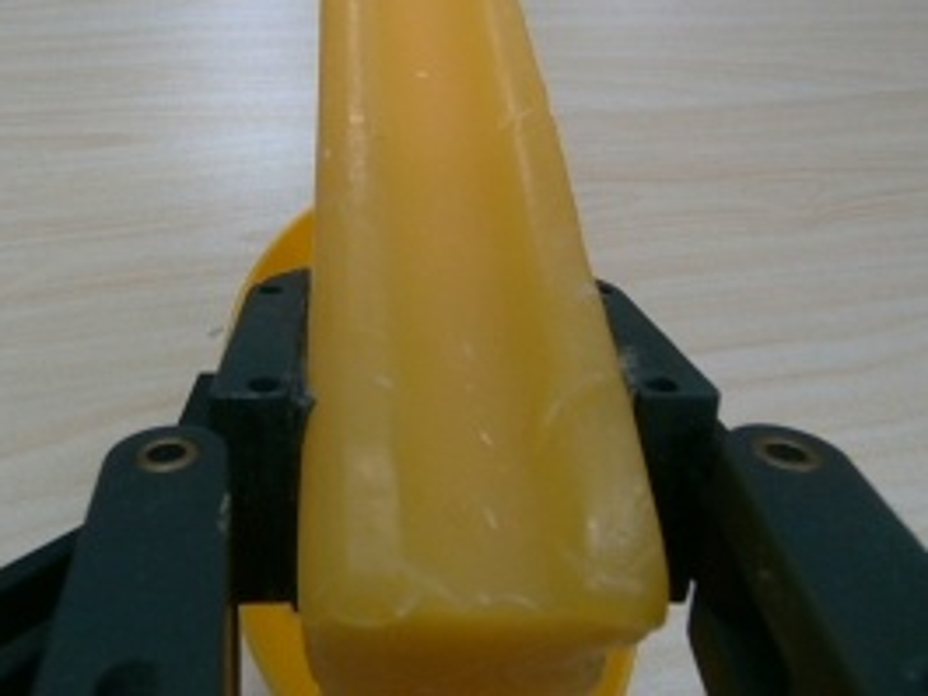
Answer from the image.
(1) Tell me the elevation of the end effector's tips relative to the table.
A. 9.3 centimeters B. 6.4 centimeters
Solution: A
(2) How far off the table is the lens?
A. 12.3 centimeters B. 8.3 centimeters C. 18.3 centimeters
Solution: C
